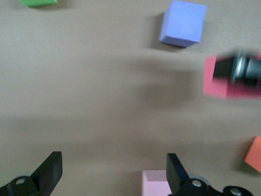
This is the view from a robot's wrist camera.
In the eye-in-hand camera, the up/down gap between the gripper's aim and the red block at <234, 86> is 69 millimeters up.
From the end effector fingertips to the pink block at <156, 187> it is 214 millimeters.
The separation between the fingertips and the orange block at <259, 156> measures 346 millimeters.
